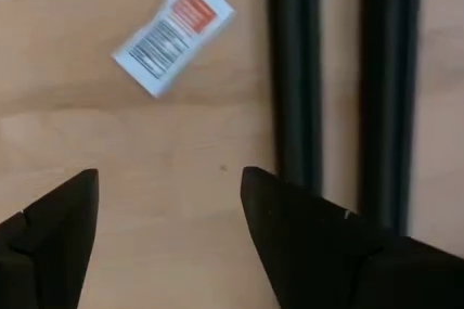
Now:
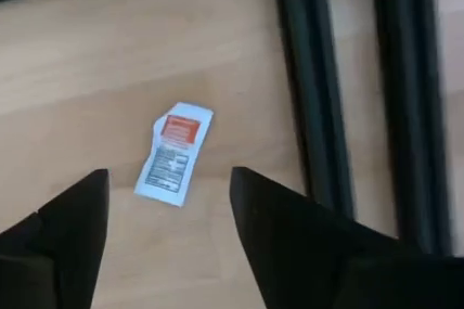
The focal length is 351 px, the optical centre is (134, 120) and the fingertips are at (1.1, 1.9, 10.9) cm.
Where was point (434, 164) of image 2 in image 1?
[403, 113]
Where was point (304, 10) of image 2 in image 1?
out of view
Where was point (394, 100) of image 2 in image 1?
[371, 33]
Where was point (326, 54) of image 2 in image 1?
out of view
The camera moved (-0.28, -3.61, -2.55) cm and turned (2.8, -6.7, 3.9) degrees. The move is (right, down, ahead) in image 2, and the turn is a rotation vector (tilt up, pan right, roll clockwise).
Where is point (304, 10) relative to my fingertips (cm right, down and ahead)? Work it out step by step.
In image 1: out of view, so can't triangulate
Estimated depth ≈ 18.4 cm
Right of the camera = (x - centre x) × depth / focal length = (304 - 134) × 18.4 / 351 = 8.9 cm
Down from the camera = (y - centre y) × depth / focal length = (10 - 120) × 18.4 / 351 = -5.8 cm
From the fingertips = (right, down, depth) - fingertips = (8.9, -5.8, 18.4) - (1.1, 1.9, 10.9) = (7.8, -7.7, 7.5) cm
Between the fingers? no
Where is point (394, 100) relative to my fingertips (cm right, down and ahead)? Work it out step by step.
In image 1: (371, 33)
Lens distortion: small
With the camera's turn undone = (371, 33) rotated by (-2.8, 6.7, -3.9) degrees = (426, 25)
Shift in y = 25 - 100 = -75 px
Pixels from centre = 25 - 120 = -95 px
Depth = (focal length × move down - pixels from centre × move ahead) / shift = (351 × (-3.61) - (-95) × (-2.55)) / (-75) = (-1267.11 - 242.25) / (-75) = -1509.36 / (-75) = 20.1 cm
Right of the camera = (x - centre x) × depth / focal length = (394 - 134) × 20.1 / 351 = 14.9 cm
Down from the camera = (y - centre y) × depth / focal length = (100 - 120) × 20.1 / 351 = -1.1 cm
From the fingertips = (right, down, depth) - fingertips = (14.9, -1.1, 20.1) - (1.1, 1.9, 10.9) = (13.8, -3.0, 9.2) cm
Between the fingers? no
